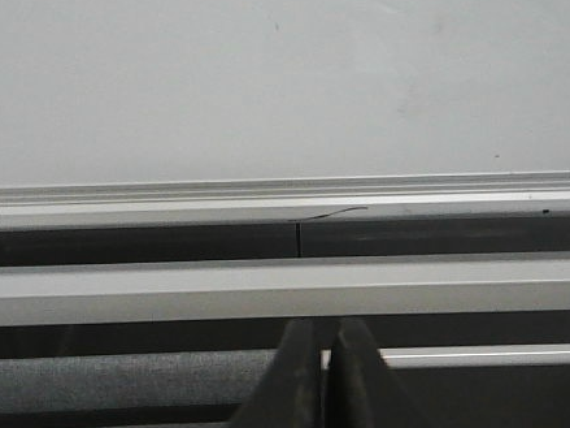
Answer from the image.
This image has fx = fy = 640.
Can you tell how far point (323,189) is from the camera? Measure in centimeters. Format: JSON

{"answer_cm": 24.1}

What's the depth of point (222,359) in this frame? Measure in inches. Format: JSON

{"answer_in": 12.1}

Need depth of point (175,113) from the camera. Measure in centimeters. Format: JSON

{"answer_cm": 23.8}

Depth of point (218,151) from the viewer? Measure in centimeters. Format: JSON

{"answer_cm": 24.7}

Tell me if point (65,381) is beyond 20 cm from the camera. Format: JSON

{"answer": true}

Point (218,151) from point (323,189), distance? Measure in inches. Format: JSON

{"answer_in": 1.7}

